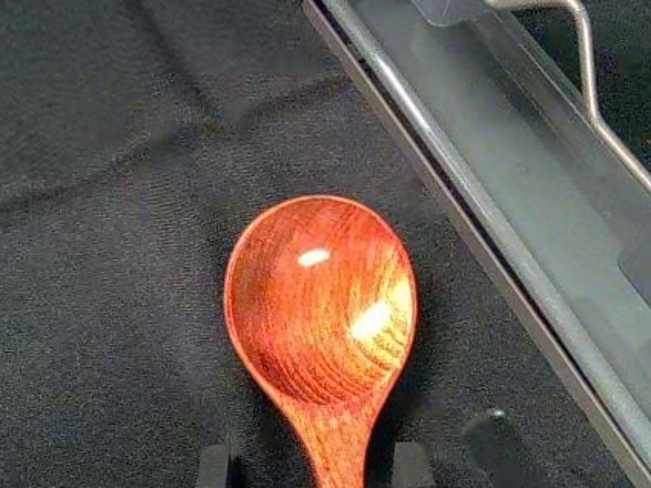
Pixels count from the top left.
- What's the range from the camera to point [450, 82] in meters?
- 0.252m
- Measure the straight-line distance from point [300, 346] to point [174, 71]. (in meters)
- 0.133m
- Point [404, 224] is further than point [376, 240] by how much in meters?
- 0.032m
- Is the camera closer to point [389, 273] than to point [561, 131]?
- yes
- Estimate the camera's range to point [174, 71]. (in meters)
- 0.253m
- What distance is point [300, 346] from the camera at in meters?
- 0.196m
